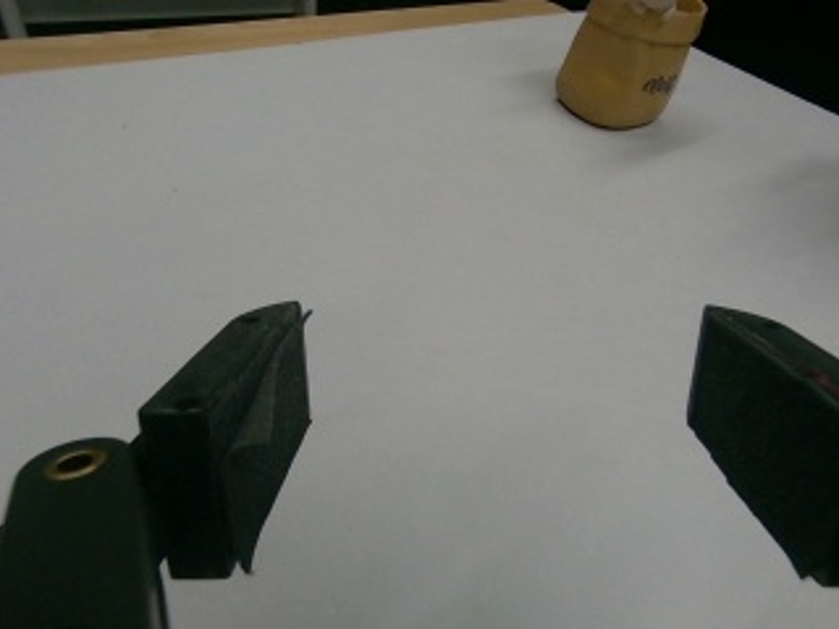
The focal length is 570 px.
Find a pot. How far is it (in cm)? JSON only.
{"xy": [630, 66], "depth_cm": 36.6}
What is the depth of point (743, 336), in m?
0.09
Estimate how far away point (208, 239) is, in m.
0.25
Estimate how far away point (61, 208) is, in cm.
24.5
